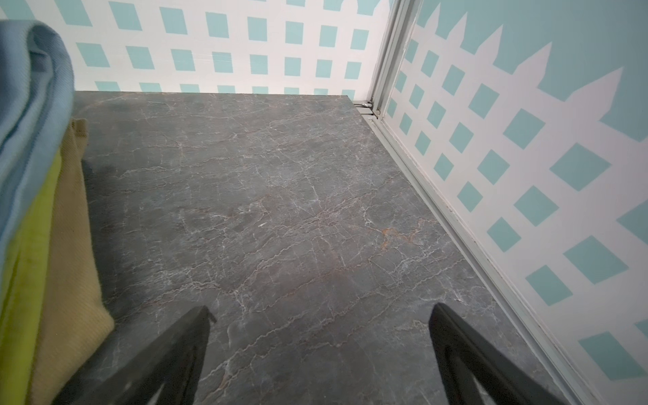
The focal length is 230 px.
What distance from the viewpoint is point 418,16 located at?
37.2cm

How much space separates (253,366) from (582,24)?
36.4cm

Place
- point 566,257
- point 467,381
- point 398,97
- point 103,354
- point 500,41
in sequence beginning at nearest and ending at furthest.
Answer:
point 467,381
point 103,354
point 566,257
point 500,41
point 398,97

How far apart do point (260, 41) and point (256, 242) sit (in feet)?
1.122

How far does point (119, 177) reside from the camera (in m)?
0.236

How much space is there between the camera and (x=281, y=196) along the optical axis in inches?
9.97

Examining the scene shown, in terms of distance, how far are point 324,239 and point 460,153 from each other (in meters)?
0.244

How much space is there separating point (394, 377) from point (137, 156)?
32.8 cm

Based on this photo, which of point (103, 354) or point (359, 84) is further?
point (359, 84)

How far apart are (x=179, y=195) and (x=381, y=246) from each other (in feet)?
0.697

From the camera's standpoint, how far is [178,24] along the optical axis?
1.101ft

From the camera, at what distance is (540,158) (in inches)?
9.38

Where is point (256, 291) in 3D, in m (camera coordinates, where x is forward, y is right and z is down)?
(0.183, -0.055, 0.066)

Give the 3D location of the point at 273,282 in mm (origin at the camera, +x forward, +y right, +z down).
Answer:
(190, -43, 61)

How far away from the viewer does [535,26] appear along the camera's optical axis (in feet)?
0.742

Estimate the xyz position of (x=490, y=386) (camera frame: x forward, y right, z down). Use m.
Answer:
(0.066, 0.047, 0.048)

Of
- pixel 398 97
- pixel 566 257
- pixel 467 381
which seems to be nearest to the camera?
pixel 467 381

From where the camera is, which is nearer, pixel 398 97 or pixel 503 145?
pixel 503 145

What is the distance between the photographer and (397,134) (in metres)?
0.463

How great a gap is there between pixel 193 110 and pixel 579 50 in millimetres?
446

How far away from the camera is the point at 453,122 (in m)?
0.335

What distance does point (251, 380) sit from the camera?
147mm
